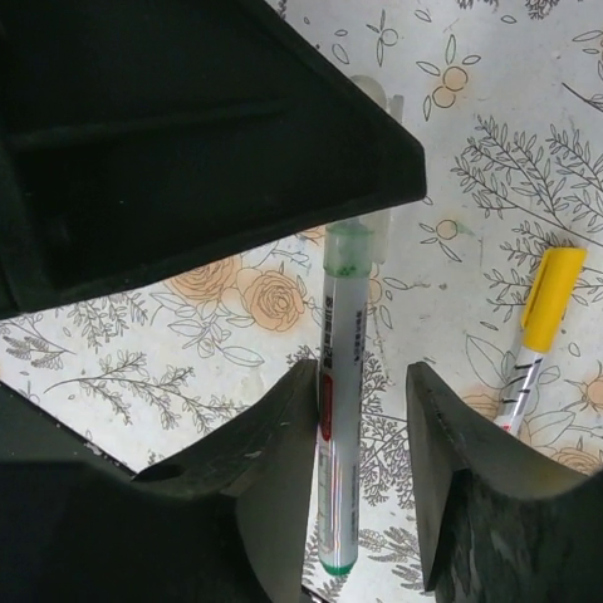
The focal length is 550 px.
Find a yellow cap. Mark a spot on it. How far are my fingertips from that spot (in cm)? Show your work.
Where the fingertips would meet: at (362, 374), depth ≈ 14.9 cm
Yellow cap: at (562, 258), depth ≈ 20.2 cm
Forward = object depth - fingertip depth = 20.2 - 14.9 = 5.3 cm
Right of the fingertips ≈ 7.4 cm
Down from the fingertips ≈ -3.7 cm
Straight-line distance = √(forward² + right² + down²) = √(5.3² + 7.4² + (-3.7)²) = 9.8 cm
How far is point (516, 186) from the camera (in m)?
0.212
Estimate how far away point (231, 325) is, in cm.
24.8
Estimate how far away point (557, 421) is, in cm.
22.0
